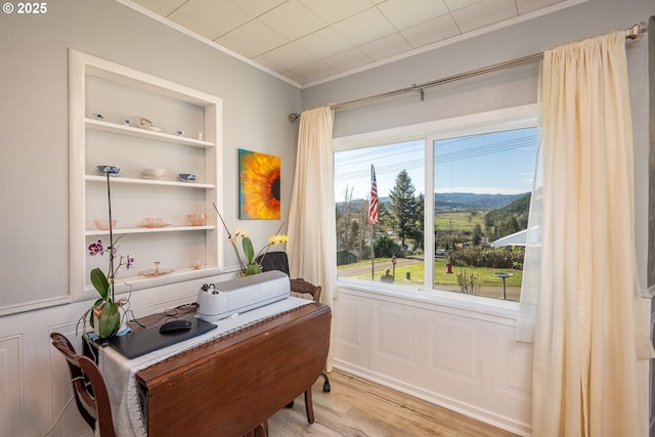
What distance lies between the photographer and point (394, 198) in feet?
8.77

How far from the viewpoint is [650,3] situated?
5.25 feet

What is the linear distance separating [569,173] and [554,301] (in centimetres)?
74

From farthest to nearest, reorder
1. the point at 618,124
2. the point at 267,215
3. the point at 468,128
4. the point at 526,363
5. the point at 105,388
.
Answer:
the point at 267,215 > the point at 468,128 > the point at 526,363 > the point at 618,124 > the point at 105,388

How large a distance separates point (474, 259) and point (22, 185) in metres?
2.81

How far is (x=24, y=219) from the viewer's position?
1.50m

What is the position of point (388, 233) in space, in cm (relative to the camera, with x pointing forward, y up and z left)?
(271, -14, -55)

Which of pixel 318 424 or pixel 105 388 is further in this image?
pixel 318 424

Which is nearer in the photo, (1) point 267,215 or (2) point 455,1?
(2) point 455,1

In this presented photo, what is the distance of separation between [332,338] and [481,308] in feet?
4.36

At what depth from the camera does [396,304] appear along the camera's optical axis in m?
2.46

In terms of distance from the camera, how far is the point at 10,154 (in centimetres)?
146

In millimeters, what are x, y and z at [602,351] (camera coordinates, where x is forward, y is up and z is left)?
(1610, -713, -1473)

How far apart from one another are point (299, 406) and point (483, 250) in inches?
70.6

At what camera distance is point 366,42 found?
2.28 m

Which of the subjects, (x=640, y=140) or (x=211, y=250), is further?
(x=211, y=250)

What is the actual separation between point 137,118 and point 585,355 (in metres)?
3.07

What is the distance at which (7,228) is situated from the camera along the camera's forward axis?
1461 millimetres

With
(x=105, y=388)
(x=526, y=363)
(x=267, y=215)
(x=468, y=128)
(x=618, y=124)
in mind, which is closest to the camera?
(x=105, y=388)

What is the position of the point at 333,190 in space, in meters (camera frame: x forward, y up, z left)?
(2.75, 0.25, -0.05)

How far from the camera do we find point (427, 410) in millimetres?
2170

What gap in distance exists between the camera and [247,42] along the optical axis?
2281mm

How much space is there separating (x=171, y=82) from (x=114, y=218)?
38.8 inches
